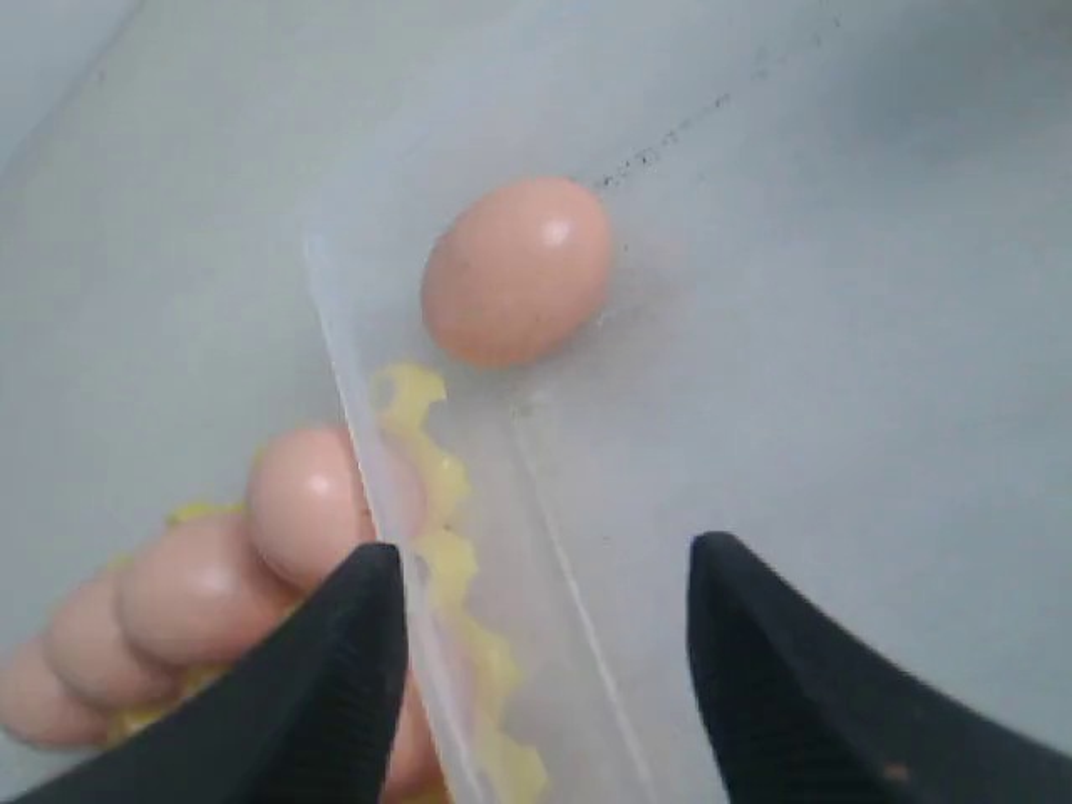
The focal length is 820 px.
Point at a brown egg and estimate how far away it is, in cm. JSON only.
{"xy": [520, 272], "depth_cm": 19.5}
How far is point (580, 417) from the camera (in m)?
0.230
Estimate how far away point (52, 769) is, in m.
0.395
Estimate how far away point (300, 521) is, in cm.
19.4
